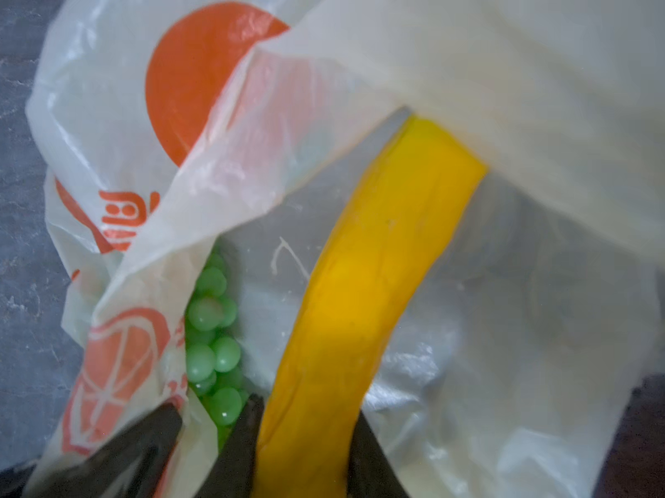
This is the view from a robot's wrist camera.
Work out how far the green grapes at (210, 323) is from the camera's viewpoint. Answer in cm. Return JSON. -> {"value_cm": 15.4}
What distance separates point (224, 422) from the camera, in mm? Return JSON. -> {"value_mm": 155}
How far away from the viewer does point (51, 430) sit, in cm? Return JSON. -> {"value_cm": 19.9}
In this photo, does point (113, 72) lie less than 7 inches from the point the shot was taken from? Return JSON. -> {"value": true}
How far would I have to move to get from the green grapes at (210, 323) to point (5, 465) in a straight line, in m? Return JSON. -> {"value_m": 0.238}
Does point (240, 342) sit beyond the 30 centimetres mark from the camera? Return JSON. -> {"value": false}
